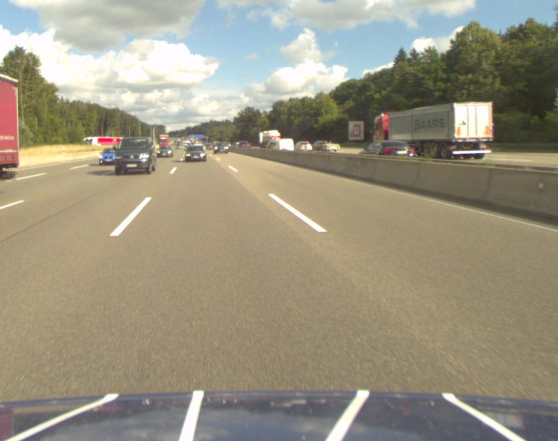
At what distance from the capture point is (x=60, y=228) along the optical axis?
9593 mm

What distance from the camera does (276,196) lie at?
14.7m

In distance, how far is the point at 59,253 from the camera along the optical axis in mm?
7346

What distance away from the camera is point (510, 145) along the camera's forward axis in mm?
50334

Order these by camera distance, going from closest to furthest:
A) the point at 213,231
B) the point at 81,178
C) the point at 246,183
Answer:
the point at 213,231 → the point at 246,183 → the point at 81,178

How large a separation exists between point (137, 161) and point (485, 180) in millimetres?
16876

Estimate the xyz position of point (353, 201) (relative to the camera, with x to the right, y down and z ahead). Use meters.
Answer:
(1.81, -0.60, 13.45)

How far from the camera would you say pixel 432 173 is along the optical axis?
571 inches

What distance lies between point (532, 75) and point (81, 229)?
74693 millimetres

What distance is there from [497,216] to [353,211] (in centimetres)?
280

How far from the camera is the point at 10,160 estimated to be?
14.6 m

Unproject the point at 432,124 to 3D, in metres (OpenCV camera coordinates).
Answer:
(10.30, -7.01, 35.89)

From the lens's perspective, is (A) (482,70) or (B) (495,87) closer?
(B) (495,87)

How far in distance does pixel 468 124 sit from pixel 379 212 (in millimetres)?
23609

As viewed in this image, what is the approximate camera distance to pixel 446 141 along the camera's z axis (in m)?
35.5

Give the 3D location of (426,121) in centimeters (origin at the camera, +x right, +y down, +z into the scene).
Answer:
(1010, -730, 3650)

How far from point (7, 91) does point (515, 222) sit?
14.4 metres

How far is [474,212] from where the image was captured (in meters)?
11.3

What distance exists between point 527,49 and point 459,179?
63651 mm

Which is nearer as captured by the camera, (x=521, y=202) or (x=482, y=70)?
(x=521, y=202)

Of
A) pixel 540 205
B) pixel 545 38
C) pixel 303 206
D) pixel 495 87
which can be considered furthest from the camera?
pixel 545 38

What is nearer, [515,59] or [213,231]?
[213,231]

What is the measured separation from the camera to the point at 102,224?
9.93m
